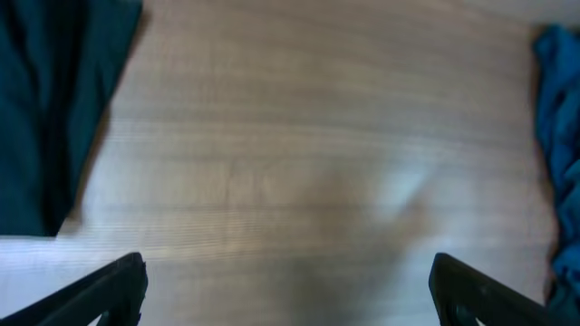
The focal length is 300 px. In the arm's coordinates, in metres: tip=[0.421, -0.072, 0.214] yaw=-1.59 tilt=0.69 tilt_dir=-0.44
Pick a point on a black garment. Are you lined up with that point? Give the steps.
Black garment: pixel (65, 36)
Spot straight below the gripper: (220, 228)
Error right in the picture ≈ -0.146 m
Error up in the picture ≈ 0.170 m
Picture right, in the arm's axes = (cos(yaw), sin(yaw)) = (cos(-1.59), sin(-1.59)) = (-0.019, -1.000)
Picture up, in the arm's axes = (-sin(yaw), cos(yaw)) = (1.000, -0.019)
Move = error right · picture right + error up · picture up = -0.146 · (-0.019, -1.000) + 0.170 · (1.000, -0.019) = (0.173, 0.143) m
Target = tip + move = (0.421, -0.072) + (0.173, 0.143) = (0.594, 0.071) m
Distance to move = √(0.173² + 0.143²) = 0.224 m
Lined up (within 0.02 m)? 0.224 ≥ 0.02, so no
